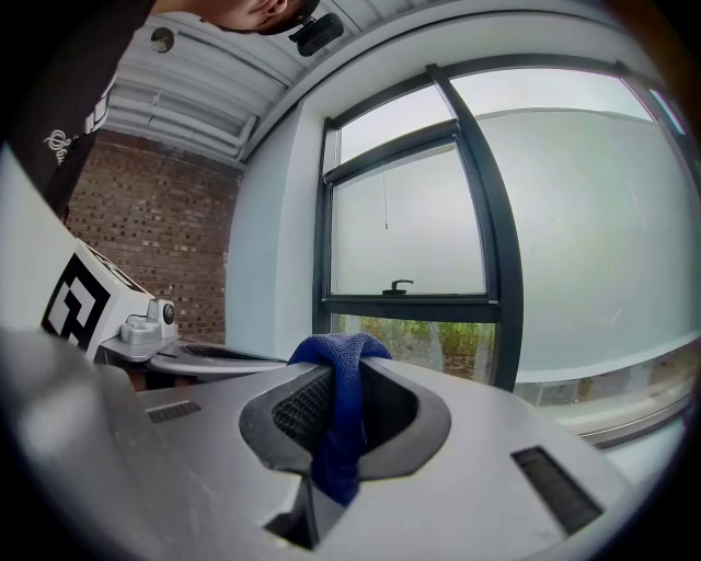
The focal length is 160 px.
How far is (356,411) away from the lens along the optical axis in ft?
0.28

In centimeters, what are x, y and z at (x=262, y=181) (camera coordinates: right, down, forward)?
(-74.2, -79.8, 116.7)

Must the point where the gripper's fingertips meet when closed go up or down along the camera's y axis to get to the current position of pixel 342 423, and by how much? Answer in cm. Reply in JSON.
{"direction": "down", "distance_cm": 4.0}

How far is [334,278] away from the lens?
1.01 metres

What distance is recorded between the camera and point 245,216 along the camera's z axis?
4.292ft

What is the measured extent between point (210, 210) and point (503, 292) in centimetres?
248.1

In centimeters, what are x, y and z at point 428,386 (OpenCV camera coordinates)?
(3.3, 4.7, 5.9)

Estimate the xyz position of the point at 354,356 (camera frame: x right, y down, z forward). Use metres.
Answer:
(0.002, 0.048, 0.092)

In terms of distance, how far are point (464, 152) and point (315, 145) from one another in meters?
1.07

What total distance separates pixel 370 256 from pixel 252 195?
1.25 m

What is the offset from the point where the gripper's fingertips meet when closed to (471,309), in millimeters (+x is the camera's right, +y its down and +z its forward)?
(462, 71, 427)

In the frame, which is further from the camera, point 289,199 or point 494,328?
point 289,199

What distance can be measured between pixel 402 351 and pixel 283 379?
0.85m

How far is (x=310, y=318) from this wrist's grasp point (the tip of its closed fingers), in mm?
912

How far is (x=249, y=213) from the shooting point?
49.38 inches

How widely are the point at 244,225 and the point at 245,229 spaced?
0.08 meters

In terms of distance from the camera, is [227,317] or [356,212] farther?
[227,317]

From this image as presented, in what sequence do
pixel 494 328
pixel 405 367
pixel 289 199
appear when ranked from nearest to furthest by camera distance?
pixel 405 367
pixel 494 328
pixel 289 199

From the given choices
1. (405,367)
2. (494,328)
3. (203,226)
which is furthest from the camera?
(203,226)

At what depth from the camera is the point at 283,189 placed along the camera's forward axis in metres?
0.89

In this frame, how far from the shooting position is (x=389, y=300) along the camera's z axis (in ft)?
2.41

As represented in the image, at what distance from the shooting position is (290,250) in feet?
2.94

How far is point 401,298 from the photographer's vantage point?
2.320 ft

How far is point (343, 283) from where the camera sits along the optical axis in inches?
38.64

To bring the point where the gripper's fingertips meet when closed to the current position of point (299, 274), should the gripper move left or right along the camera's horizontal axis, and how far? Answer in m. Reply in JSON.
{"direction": "left", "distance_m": 0.292}

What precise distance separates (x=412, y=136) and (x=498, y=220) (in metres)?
0.63

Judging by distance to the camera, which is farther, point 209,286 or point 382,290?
point 209,286
